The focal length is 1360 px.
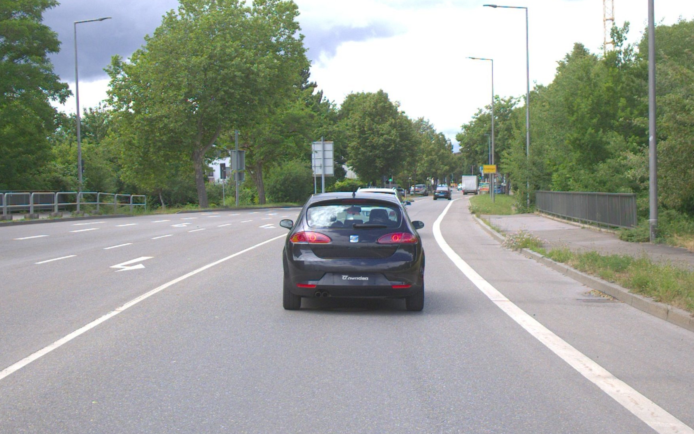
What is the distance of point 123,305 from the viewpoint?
16.4 metres

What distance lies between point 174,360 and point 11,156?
5422 cm

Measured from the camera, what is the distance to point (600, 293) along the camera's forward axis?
1913cm

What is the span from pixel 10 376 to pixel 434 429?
3739 mm

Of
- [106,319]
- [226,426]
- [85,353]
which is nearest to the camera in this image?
[226,426]

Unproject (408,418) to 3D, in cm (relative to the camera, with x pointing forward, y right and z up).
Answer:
(890, 40, -130)

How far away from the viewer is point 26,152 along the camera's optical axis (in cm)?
6242

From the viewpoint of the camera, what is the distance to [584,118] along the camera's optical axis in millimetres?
57898

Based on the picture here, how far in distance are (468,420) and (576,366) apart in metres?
2.74

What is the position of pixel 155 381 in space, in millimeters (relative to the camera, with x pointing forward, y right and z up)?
(10293, -1448, -1230)

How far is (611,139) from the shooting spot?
57321 millimetres

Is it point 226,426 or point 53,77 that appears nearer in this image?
point 226,426

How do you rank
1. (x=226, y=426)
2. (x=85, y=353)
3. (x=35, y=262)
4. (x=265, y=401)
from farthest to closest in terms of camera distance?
(x=35, y=262) > (x=85, y=353) > (x=265, y=401) > (x=226, y=426)

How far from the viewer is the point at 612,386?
1029 centimetres

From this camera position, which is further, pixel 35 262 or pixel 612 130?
pixel 612 130

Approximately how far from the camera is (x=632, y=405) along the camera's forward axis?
9.43 meters

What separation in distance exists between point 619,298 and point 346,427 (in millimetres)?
10682

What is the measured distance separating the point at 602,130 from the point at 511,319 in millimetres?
42862

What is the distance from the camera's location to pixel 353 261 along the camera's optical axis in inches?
613

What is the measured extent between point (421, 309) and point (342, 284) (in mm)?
1272

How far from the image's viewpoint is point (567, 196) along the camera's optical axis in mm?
53652

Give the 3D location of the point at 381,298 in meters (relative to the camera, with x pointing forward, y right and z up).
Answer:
(15.76, 0.39, -0.94)

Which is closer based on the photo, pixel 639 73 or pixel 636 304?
pixel 636 304
